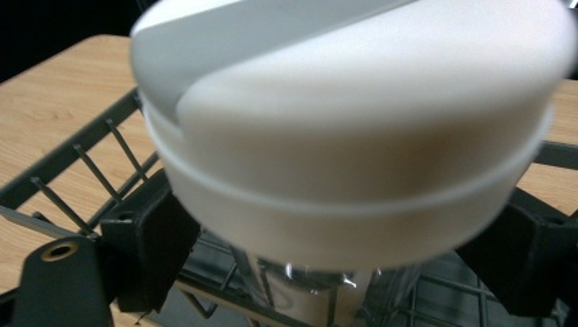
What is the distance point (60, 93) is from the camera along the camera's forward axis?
0.367m

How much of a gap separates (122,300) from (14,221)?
0.072 meters

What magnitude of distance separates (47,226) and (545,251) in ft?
0.420

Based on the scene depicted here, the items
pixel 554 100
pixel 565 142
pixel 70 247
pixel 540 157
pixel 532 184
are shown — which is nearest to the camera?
pixel 70 247

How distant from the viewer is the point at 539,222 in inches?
2.39

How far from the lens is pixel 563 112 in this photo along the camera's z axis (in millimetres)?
277

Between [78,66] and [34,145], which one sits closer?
[34,145]

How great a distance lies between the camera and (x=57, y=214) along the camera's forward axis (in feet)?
0.756

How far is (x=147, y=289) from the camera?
6.6 cm

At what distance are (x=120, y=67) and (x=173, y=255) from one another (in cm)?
41.9

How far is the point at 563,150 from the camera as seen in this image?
0.349 ft

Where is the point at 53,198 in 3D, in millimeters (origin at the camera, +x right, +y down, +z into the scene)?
(-97, 15, 122)

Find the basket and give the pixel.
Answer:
(83, 169)

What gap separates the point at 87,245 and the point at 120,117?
0.336 ft

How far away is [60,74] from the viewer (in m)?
0.406

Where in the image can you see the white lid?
(355, 123)

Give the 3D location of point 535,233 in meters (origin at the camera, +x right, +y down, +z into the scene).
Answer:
(0.051, 0.015, 0.061)

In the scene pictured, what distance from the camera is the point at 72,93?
1.198ft

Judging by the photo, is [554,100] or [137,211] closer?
[137,211]
